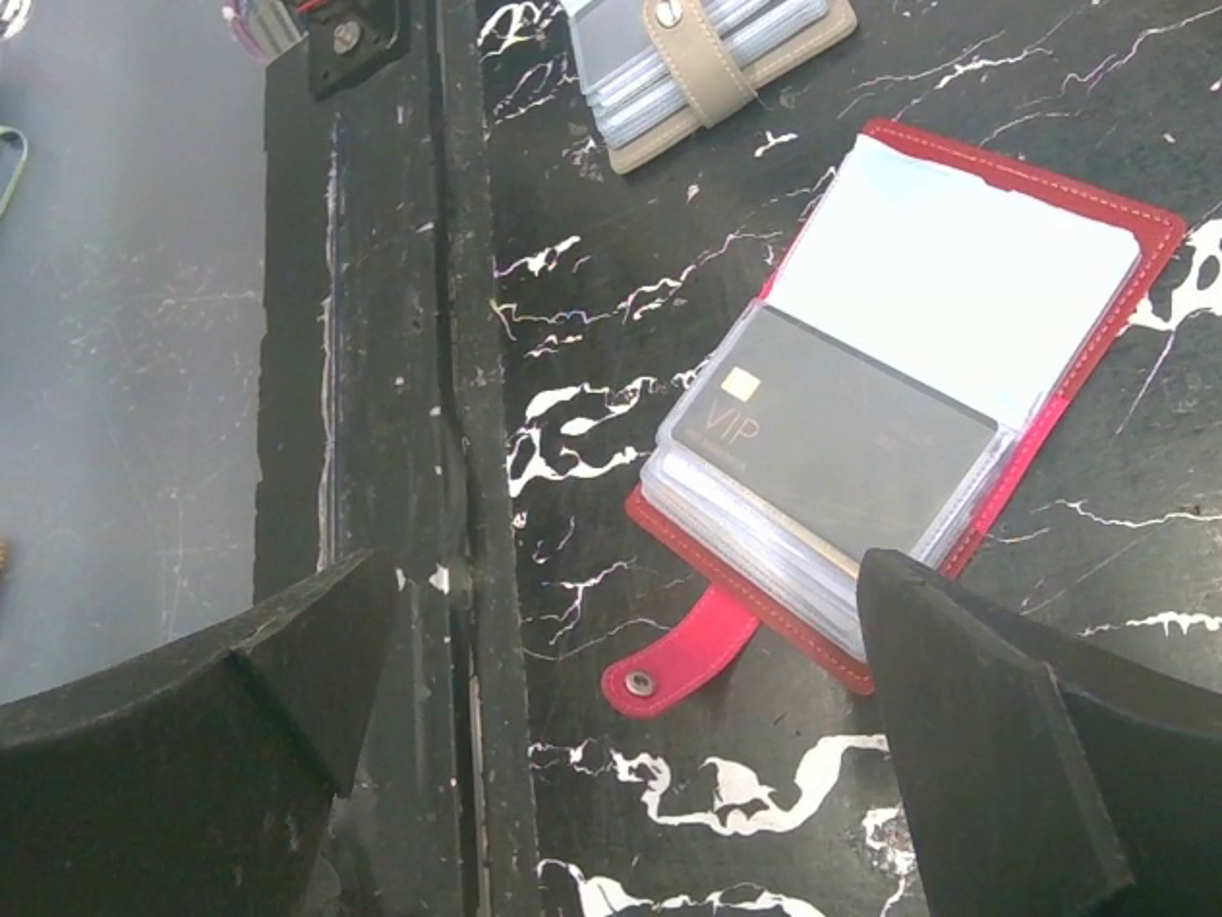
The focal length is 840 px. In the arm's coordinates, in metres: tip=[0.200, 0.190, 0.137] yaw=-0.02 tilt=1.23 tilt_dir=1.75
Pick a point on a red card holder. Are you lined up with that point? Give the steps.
Red card holder: at (733, 602)
Going straight down, the gripper lands at: (815, 625)
Gap right in the image ≈ -0.030 m
Gap up in the image ≈ 0.010 m
Image right, in the arm's axes = (cos(yaw), sin(yaw)) = (cos(-0.02), sin(-0.02)) = (1.000, -0.020)
Image up, in the arm's axes = (-sin(yaw), cos(yaw)) = (0.020, 1.000)
Move = gap right × image right + gap up × image up = -0.030 × (1.000, -0.020) + 0.010 × (0.020, 1.000) = (-0.030, 0.011) m
New position = tip + move = (0.200, 0.190) + (-0.030, 0.011) = (0.170, 0.201) m
Distance to move = √((-0.030)² + 0.011²) = 0.032 m
Lined up (within 0.02 m)? 0.032 ≥ 0.02, so no
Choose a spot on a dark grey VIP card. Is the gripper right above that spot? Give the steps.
Dark grey VIP card: at (853, 447)
Going straight down, the gripper lands at: (815, 625)
Gap right in the image ≈ 0.017 m
Gap up in the image ≈ 0.049 m
Image right, in the arm's axes = (cos(yaw), sin(yaw)) = (cos(-0.02), sin(-0.02)) = (1.000, -0.020)
Image up, in the arm's axes = (-sin(yaw), cos(yaw)) = (0.020, 1.000)
Move = gap right × image right + gap up × image up = 0.017 × (1.000, -0.020) + 0.049 × (0.020, 1.000) = (0.018, 0.049) m
New position = tip + move = (0.200, 0.190) + (0.018, 0.049) = (0.218, 0.239) m
Distance to move = √(0.018² + 0.049²) = 0.052 m
Lined up (within 0.02 m)? 0.052 ≥ 0.02, so no
